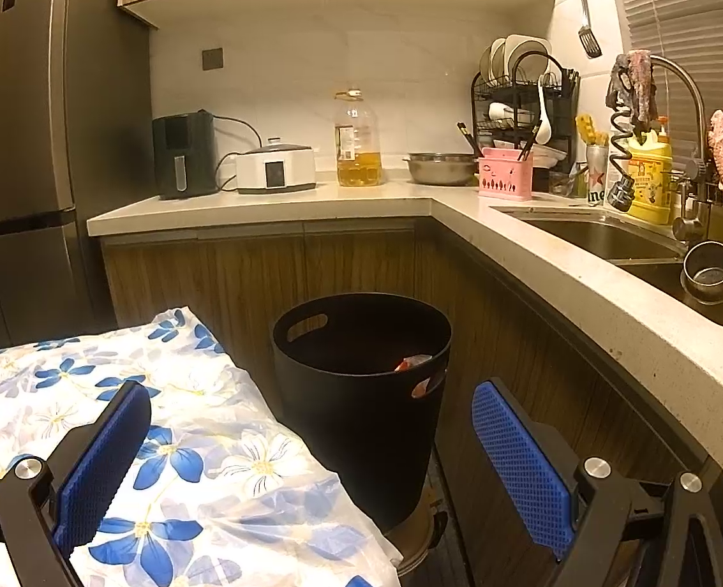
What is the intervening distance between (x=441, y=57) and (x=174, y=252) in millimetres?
1269

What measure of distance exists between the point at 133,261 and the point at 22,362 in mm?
591

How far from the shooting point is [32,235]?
0.802m

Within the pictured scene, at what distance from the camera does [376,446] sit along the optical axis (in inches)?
16.80

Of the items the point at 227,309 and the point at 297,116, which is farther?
the point at 297,116

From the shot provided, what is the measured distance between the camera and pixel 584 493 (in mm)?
70

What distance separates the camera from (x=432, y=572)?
30.57 inches

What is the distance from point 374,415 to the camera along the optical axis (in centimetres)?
40.3

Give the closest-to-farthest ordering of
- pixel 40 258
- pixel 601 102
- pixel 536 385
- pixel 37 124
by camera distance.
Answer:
pixel 536 385 → pixel 37 124 → pixel 40 258 → pixel 601 102

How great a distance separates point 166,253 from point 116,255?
17.0cm

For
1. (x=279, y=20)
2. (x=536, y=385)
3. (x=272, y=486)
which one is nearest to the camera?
(x=272, y=486)

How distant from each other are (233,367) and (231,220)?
1.831 ft

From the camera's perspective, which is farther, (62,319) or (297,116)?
(297,116)

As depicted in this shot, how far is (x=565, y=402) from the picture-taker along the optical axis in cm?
43.7

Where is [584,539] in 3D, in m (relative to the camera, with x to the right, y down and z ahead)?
(0.044, 0.046, 0.055)

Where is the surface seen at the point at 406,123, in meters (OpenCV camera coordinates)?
(0.192, -0.673, 1.468)

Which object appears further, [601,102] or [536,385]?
[601,102]

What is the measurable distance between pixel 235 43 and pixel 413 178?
0.893 metres

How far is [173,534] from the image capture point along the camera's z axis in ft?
0.866

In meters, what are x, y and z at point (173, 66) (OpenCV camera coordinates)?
(-0.740, -0.933, 1.278)

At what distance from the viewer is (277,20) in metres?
1.266

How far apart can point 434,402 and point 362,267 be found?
0.652 meters

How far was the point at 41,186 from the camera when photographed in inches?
30.05
